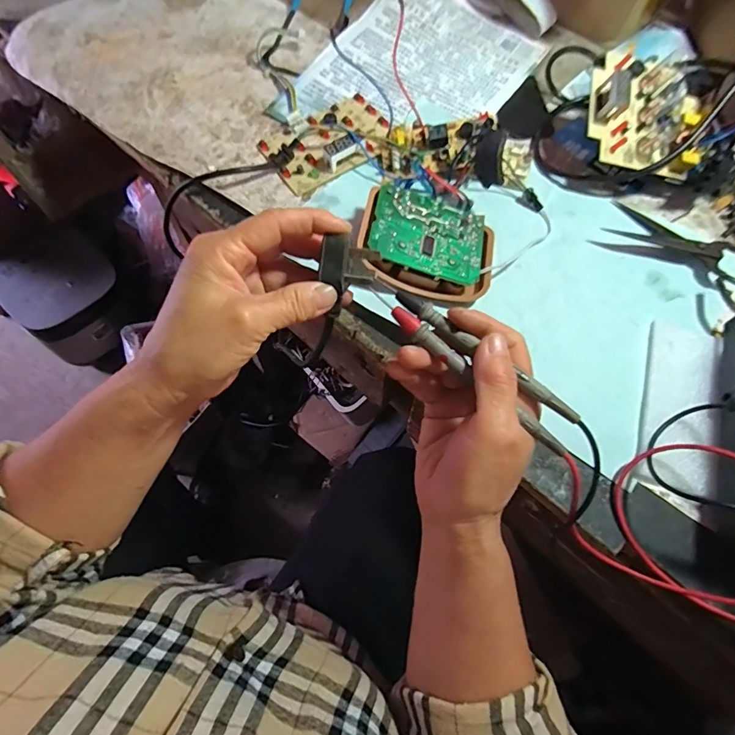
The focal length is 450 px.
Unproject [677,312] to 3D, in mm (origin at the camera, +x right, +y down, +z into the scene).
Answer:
(261, -47, 376)

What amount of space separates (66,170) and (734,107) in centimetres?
80.5

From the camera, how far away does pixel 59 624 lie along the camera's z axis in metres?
0.245

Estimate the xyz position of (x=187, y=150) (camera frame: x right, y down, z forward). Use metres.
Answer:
(-0.186, -0.224, 0.460)

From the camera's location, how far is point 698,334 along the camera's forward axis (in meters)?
0.363

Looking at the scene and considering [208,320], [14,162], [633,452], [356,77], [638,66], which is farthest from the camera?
[14,162]

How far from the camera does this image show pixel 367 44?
513 millimetres

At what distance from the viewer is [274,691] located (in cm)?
27.0

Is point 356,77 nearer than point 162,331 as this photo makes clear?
No

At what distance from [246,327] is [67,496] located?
148 mm

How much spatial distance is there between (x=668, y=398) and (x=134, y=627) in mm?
392

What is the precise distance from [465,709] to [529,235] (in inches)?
14.53

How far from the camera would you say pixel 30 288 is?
3.570 ft

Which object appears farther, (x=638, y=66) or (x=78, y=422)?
(x=638, y=66)

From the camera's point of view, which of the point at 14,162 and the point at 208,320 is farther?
the point at 14,162

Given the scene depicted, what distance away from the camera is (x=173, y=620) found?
286 mm

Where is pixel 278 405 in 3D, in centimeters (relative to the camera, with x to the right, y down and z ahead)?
(-22.7, 9.6, 113.6)

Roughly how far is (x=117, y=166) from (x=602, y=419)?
29.16 inches

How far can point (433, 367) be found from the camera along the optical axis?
27.4 centimetres

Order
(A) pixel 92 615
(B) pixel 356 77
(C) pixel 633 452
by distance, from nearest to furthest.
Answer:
(A) pixel 92 615 < (C) pixel 633 452 < (B) pixel 356 77

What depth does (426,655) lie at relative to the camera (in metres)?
0.293

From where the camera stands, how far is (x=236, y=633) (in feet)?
0.971

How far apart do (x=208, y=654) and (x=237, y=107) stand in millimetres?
510
